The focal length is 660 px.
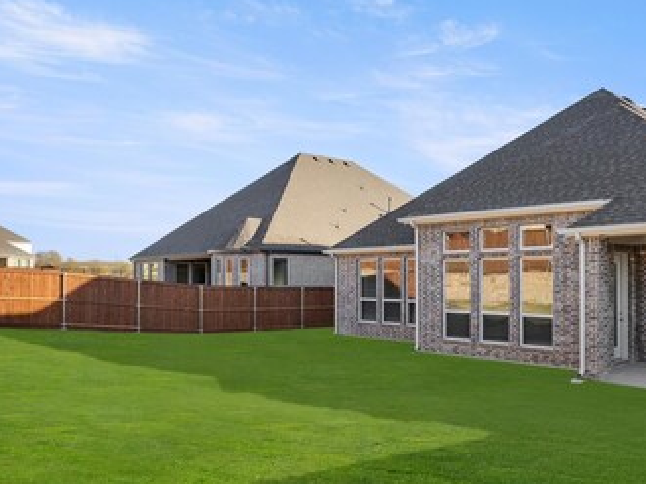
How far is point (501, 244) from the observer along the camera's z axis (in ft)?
52.7

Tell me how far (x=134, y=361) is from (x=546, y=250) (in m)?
9.91

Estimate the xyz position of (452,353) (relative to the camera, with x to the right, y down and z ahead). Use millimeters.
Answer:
(3390, 2923, 17046)

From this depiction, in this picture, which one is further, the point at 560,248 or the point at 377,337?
the point at 377,337

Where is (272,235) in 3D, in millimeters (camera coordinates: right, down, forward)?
(-2332, -287, 31622)

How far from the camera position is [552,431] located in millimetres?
8030

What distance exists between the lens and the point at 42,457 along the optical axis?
6.63 meters

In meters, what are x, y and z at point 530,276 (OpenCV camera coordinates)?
(4.92, 0.82, 15.38)

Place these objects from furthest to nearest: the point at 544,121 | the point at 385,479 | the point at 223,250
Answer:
1. the point at 223,250
2. the point at 544,121
3. the point at 385,479

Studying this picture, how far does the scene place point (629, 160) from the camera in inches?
584

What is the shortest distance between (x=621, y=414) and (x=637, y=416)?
219mm

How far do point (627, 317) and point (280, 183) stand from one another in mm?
23121

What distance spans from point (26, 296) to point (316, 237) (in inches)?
530

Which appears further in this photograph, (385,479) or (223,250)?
(223,250)

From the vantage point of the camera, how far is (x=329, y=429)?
7.98m

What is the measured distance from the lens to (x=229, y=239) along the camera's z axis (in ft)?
109

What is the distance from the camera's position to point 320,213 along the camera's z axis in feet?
112

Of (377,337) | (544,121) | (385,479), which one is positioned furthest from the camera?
(377,337)

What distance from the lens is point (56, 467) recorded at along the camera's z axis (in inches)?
245

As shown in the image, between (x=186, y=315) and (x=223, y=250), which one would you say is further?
(x=223, y=250)

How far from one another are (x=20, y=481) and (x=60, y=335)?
16.7 m

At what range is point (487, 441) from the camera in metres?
7.35

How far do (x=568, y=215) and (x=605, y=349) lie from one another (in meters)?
3.09
